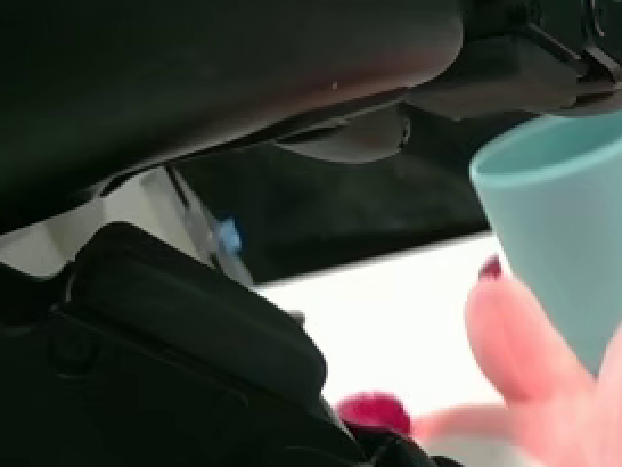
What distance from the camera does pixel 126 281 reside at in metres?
0.094

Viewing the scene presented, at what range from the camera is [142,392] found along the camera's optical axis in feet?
0.294

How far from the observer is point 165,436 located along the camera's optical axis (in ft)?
0.296

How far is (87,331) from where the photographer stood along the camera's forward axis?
0.088 meters

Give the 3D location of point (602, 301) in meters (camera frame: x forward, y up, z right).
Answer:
(0.332, -0.026, 0.111)

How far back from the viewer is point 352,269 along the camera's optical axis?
59.6 cm

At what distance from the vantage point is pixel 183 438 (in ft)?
0.298

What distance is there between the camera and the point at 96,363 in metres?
0.088

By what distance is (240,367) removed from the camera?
9.6 centimetres

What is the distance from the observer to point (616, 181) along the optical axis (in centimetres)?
31.2
